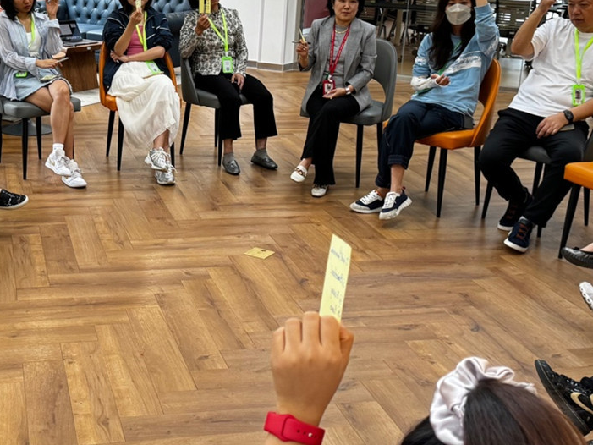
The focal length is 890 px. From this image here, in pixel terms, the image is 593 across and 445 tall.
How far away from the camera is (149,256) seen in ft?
14.5

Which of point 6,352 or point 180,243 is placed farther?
point 180,243

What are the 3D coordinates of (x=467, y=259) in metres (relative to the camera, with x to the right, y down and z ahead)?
(0.85, 0.18, 4.73)

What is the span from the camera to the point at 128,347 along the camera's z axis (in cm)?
346

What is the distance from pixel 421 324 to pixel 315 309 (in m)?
0.45

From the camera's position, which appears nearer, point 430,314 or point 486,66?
point 430,314

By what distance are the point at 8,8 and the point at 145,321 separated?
8.85 ft

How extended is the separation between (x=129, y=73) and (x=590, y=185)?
288 cm

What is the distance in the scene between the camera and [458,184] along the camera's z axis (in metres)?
6.06

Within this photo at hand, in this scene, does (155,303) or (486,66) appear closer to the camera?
(155,303)

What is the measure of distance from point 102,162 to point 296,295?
2.41 m

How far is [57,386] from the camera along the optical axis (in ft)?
10.2

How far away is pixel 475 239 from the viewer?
5032 millimetres

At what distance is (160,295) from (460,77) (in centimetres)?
240

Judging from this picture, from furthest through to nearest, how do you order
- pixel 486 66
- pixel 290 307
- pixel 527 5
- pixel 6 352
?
pixel 527 5 > pixel 486 66 > pixel 290 307 > pixel 6 352

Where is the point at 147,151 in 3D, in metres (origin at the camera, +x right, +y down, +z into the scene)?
(-1.04, -0.50, 6.16)

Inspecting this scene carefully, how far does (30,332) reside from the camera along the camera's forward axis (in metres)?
3.49

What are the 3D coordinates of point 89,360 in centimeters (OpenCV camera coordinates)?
(-78, 53, 332)

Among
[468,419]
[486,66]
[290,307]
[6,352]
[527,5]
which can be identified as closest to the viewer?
[468,419]

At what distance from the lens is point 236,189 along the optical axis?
5664 mm

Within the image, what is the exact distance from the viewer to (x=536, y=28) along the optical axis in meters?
5.25

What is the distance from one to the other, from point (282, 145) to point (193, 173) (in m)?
1.06

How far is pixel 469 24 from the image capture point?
5374mm
